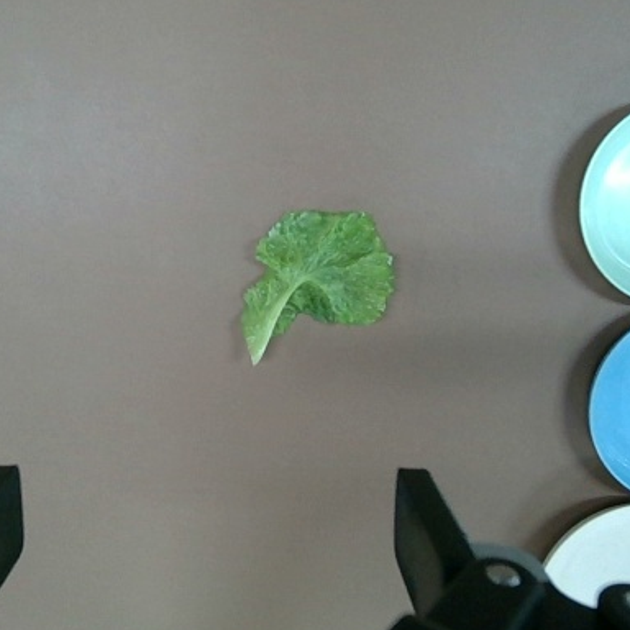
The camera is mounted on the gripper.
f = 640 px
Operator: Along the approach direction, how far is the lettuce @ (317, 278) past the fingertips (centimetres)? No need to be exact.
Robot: 44 cm
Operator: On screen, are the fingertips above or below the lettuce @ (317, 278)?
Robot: Below
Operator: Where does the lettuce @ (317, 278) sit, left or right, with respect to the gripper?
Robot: Right
